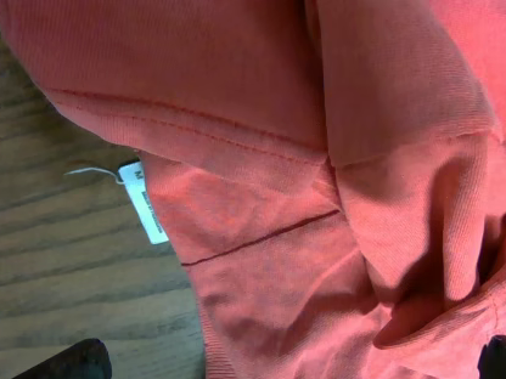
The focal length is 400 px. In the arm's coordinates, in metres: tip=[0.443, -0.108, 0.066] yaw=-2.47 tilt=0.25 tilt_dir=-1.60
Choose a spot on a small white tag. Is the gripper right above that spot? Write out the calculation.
Small white tag: pixel (131, 175)
Going straight down, the gripper lands at: (269, 269)
Error right in the image ≈ -0.049 m
Error up in the image ≈ 0.034 m
Image right, in the arm's axes = (cos(yaw), sin(yaw)) = (cos(-2.47), sin(-2.47)) = (-0.783, -0.622)
Image up, in the arm's axes = (-sin(yaw), cos(yaw)) = (0.622, -0.783)
Move = error right × image right + error up × image up = -0.049 × (-0.783, -0.622) + 0.034 × (0.622, -0.783) = (0.060, 0.004) m
Target = tip + move = (0.443, -0.108) + (0.060, 0.004) = (0.503, -0.104) m
Distance to move = √(0.060² + 0.004²) = 0.060 m
Lined up (within 0.02 m)? 0.060 ≥ 0.02, so no
